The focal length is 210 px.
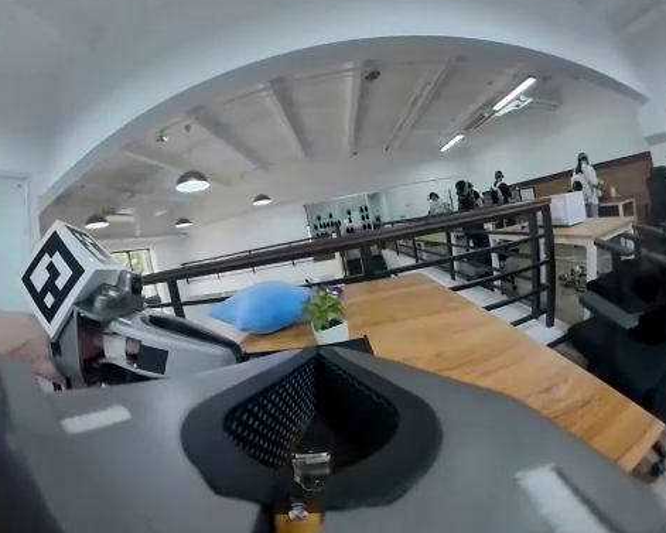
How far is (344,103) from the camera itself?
352.6 cm

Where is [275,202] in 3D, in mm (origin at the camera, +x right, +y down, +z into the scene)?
(-1503, -1638, 5234)

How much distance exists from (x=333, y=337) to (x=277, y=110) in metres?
4.254

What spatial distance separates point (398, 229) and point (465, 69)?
3728 mm

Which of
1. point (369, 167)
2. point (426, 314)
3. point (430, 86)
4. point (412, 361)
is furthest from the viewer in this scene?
point (369, 167)

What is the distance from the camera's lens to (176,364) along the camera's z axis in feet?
0.419

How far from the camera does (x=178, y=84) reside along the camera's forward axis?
911 mm

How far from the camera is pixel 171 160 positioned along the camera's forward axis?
3488 mm

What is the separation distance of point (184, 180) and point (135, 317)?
3.362m

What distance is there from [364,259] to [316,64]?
4.206 feet

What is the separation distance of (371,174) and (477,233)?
3.738 meters

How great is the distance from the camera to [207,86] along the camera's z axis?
0.965 metres

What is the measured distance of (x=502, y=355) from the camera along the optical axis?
33.5 cm

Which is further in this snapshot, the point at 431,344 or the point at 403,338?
the point at 403,338

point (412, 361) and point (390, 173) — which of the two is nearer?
point (412, 361)

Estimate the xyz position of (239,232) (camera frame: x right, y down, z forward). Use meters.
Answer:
(-2.462, -0.869, 5.276)

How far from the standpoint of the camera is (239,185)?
16.886ft

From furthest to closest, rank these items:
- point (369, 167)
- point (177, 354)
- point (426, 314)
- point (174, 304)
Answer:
1. point (369, 167)
2. point (174, 304)
3. point (426, 314)
4. point (177, 354)

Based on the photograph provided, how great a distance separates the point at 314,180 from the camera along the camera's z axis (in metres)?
5.188

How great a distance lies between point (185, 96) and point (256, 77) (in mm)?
506

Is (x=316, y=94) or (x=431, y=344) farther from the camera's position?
(x=316, y=94)

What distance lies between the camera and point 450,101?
3.342m

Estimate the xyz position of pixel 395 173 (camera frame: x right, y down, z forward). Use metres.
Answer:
(1.646, -2.408, 5.140)
